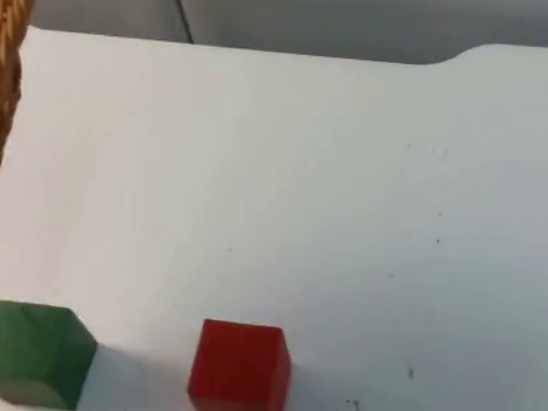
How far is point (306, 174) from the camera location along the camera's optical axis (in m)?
0.613

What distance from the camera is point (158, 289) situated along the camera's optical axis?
0.570 m

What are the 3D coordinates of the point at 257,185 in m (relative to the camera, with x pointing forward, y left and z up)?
(0.612, 0.012, 0.015)

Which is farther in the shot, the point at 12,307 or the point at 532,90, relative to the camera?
the point at 532,90

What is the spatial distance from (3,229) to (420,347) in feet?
1.047

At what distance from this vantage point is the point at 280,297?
55.3 cm

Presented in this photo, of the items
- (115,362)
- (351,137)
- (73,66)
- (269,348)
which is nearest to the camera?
(269,348)

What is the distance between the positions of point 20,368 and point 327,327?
0.627ft

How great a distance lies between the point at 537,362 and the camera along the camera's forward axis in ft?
1.642

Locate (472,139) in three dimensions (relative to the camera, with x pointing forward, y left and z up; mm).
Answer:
(611, -149, 49)

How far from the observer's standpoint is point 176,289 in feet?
1.862

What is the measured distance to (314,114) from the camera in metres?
0.646

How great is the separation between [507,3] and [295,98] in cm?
18.5

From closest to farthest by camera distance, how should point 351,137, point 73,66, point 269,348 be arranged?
point 269,348 → point 351,137 → point 73,66

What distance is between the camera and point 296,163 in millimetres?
620

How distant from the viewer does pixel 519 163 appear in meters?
0.592

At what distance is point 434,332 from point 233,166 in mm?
204

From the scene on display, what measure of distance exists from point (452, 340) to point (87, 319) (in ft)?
0.809

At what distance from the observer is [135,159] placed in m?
0.642

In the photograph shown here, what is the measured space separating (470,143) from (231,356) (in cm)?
25.7

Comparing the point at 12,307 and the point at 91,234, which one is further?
the point at 91,234

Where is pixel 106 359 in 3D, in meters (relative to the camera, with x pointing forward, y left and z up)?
(0.543, 0.111, -0.102)

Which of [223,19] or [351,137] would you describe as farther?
[223,19]
